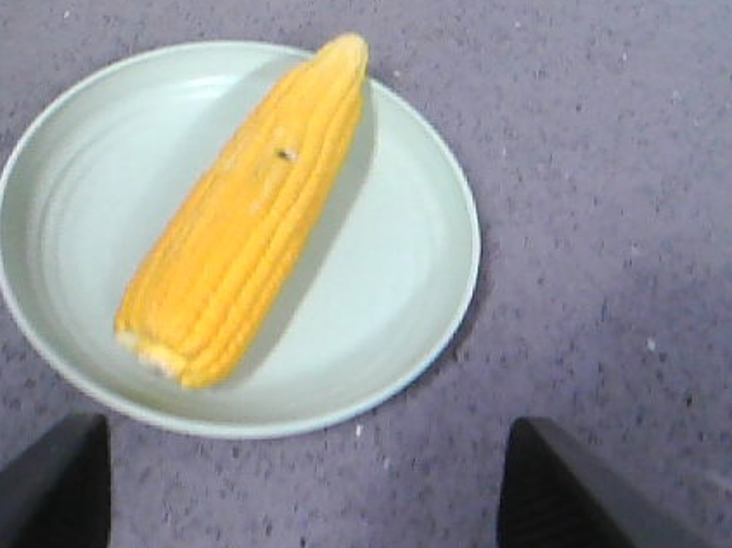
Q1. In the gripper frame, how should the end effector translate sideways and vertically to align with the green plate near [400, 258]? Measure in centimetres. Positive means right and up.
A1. (3.7, -5.5)

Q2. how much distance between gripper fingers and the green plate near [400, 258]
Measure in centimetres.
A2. 23.3

